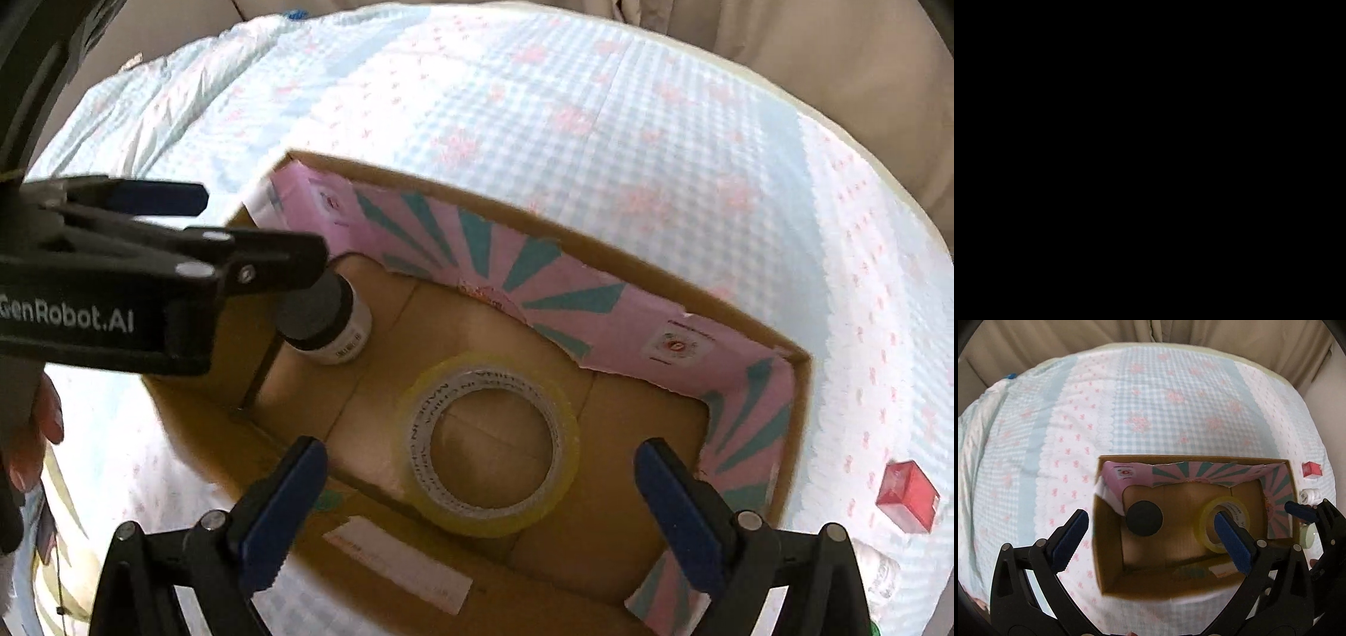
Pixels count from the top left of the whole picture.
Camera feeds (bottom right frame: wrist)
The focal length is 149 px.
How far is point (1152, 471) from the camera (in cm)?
19.5
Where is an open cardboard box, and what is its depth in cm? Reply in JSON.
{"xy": [1135, 585], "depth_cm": 15.4}
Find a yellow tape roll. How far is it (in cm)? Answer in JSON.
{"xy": [1205, 521], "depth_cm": 21.5}
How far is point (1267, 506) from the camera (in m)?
0.23
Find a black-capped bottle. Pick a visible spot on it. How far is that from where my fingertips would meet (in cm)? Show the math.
Where the fingertips would meet: at (1151, 511), depth ≈ 13.1 cm
Black-capped bottle: at (1145, 518), depth ≈ 19.7 cm
Forward = object depth - fingertip depth = 19.7 - 13.1 = 6.6 cm
Right of the fingertips ≈ -0.9 cm
Down from the fingertips ≈ 2.7 cm
Total distance = √(forward² + right² + down²) = √(6.6² + (-0.9)² + 2.7²) = 7.2 cm
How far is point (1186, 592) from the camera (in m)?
0.13
